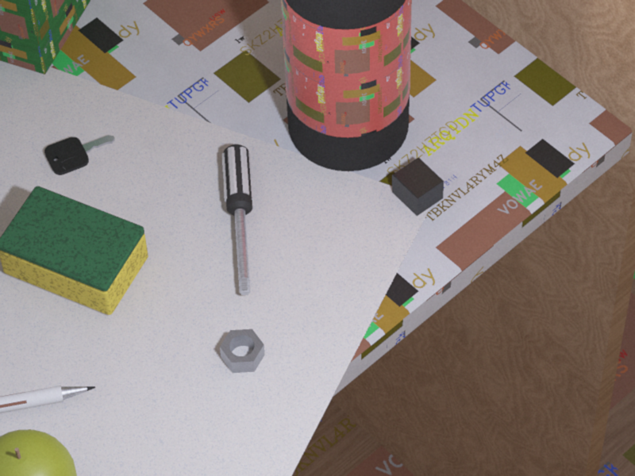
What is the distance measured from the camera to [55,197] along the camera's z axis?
1.449 metres

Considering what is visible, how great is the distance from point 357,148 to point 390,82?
6.5 cm

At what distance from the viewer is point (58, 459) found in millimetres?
1313

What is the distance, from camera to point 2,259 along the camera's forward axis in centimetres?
143.9

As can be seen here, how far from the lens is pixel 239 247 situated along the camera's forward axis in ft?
4.753

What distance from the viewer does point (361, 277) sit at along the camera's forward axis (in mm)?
1448

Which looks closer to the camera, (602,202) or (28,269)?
(28,269)

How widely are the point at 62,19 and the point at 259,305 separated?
28.2cm

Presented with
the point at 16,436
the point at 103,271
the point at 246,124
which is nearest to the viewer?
the point at 16,436

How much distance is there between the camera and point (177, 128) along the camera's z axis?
60.10 inches

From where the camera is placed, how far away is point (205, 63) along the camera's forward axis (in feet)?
5.125

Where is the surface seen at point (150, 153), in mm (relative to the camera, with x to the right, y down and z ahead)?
(-120, -61, 1514)

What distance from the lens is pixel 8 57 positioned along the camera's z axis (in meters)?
1.558

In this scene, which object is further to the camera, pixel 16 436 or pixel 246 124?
pixel 246 124

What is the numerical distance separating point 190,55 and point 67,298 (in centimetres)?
23.0

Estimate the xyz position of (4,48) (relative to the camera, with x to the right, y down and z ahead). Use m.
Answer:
(-0.231, -0.140, 1.551)

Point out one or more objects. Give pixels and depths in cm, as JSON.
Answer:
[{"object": "screwdriver", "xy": [239, 203], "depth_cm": 146.5}, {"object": "block", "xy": [417, 186], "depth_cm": 146.4}]

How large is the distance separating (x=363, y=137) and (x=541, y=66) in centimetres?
16.7
